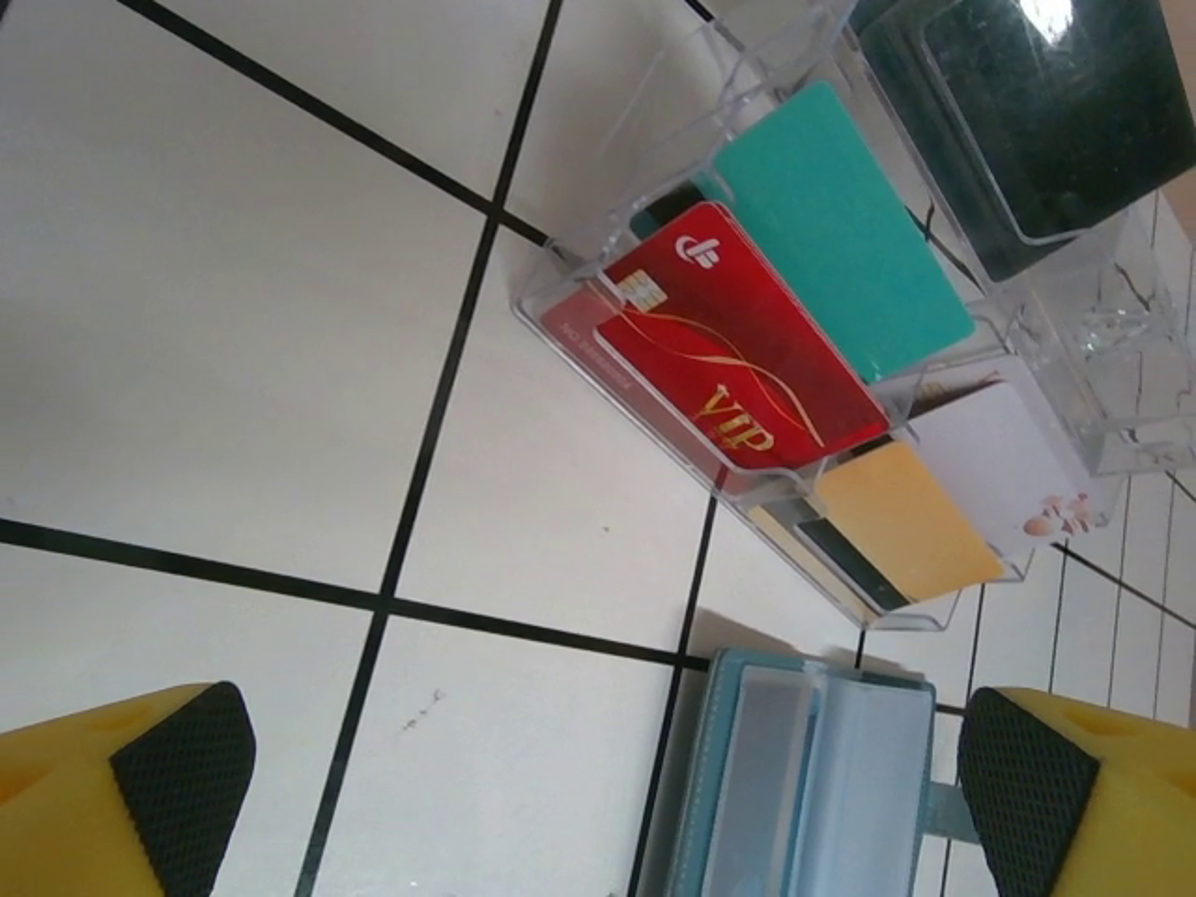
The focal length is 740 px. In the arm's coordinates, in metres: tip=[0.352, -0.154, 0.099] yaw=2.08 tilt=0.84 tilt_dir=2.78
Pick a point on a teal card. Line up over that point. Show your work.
Teal card: pixel (804, 185)
Spot straight below the gripper: (339, 620)
Error right in the image ≈ 0.083 m
Error up in the image ≈ 0.099 m
Image right, in the arm's axes = (cos(yaw), sin(yaw)) = (cos(2.08), sin(2.08)) = (-0.487, 0.873)
Image up, in the arm's axes = (-sin(yaw), cos(yaw)) = (-0.873, -0.487)
Move = error right × image right + error up × image up = 0.083 × (-0.487, 0.873) + 0.099 × (-0.873, -0.487) = (-0.127, 0.024) m
New position = tip + move = (0.352, -0.154) + (-0.127, 0.024) = (0.225, -0.130) m
Length of the move = √((-0.127)² + 0.024²) = 0.129 m
Lined up already (within 0.02 m)? 0.129 ≥ 0.02, so no
